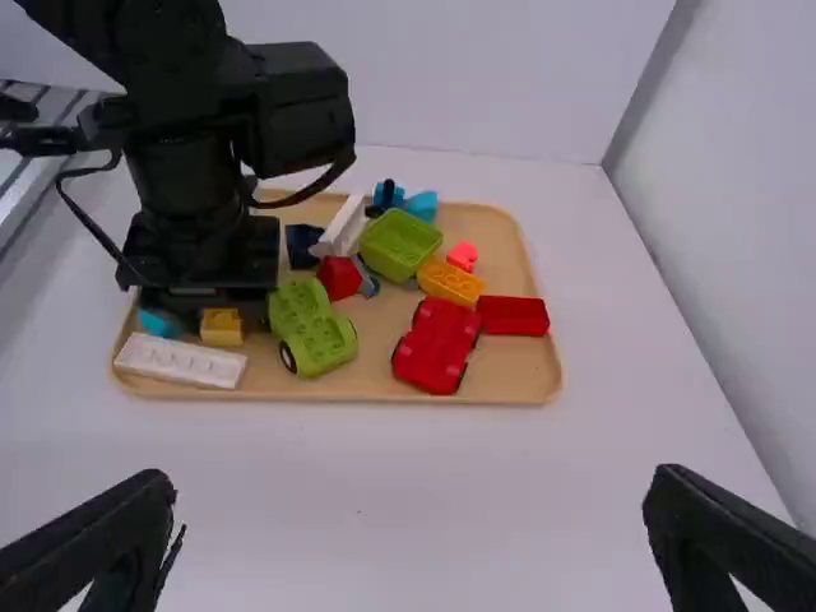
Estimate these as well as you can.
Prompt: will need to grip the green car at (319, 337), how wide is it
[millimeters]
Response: 56 millimeters.

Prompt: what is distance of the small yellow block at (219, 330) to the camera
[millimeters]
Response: 406 millimeters.

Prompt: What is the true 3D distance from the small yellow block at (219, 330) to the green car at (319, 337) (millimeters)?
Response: 80 millimeters.

